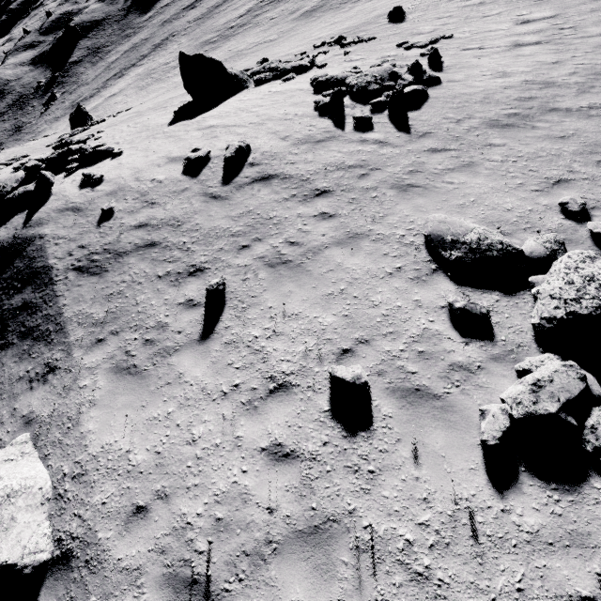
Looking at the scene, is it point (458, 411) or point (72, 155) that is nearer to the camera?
point (458, 411)

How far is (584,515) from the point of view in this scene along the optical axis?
12.6ft

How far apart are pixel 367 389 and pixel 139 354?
5034mm

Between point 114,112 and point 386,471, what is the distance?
49.8 meters

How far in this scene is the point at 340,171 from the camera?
30.6ft

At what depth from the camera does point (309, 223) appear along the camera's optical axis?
26.4ft

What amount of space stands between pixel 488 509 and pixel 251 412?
12.2 feet

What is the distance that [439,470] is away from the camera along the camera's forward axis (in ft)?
14.3

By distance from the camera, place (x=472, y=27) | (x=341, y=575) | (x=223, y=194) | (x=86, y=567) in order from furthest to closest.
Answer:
(x=472, y=27)
(x=223, y=194)
(x=86, y=567)
(x=341, y=575)

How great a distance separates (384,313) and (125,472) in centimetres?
547

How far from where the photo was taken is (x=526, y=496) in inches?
159

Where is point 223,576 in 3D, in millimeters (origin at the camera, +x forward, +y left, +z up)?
(4094, 1043, -3755)

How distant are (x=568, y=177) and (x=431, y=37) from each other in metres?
14.3

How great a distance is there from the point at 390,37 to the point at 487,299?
67.5 ft

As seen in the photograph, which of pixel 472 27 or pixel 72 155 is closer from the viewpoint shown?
pixel 72 155

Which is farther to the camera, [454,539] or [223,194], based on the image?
[223,194]

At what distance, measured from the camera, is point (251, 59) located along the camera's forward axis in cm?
2881

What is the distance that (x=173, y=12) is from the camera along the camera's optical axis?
74250 mm

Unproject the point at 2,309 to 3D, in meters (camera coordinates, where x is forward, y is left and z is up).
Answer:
(9.48, 9.40, -0.28)

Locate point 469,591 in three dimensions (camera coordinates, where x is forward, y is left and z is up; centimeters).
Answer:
(362, -203, -350)

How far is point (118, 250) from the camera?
9039 millimetres

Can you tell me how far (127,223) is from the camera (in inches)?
383

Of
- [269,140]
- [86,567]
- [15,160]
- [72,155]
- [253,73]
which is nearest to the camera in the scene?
[86,567]
